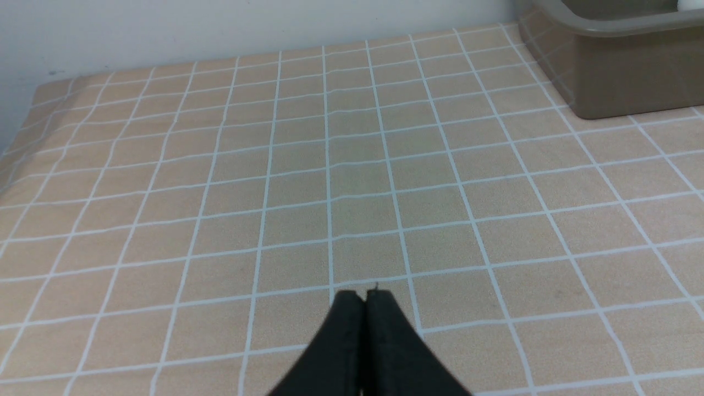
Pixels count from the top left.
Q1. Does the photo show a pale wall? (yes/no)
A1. Yes

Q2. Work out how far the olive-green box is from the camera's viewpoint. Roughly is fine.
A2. I'd say 0.35 m.

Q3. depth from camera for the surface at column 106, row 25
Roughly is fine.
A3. Estimated at 0.53 m.

